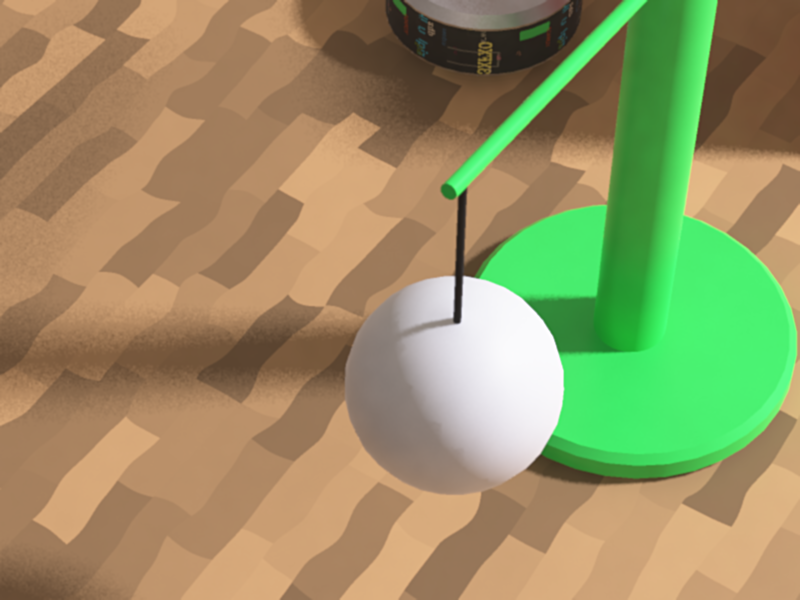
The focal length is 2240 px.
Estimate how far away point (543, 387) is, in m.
0.662
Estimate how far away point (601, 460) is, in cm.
80.8
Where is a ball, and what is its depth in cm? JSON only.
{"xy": [453, 386], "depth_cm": 64.9}
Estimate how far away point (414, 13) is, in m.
0.932
